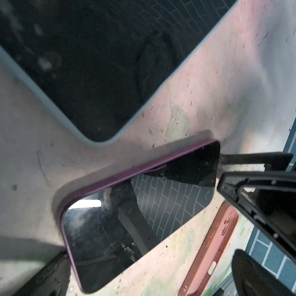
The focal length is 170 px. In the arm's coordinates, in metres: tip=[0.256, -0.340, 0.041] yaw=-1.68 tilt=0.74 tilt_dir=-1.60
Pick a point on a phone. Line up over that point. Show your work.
Phone: pixel (137, 217)
Where the gripper would land: (122, 230)
Error right in the image ~ 0.013 m
Error up in the image ~ 0.003 m
Image right, in the arm's axes = (cos(yaw), sin(yaw)) = (cos(-1.68), sin(-1.68)) = (-0.109, -0.994)
Image up, in the arm's axes = (-sin(yaw), cos(yaw)) = (0.994, -0.109)
Move = error right * image right + error up * image up = 0.013 * (-0.109, -0.994) + 0.003 * (0.994, -0.109) = (0.002, -0.013) m
Target = tip + move = (0.256, -0.340) + (0.002, -0.013) = (0.258, -0.353) m
Length of the move = sqrt(0.002**2 + (-0.013)**2) = 0.013 m
Lined up already (within 0.02 m)? 0.013 < 0.02, so yes
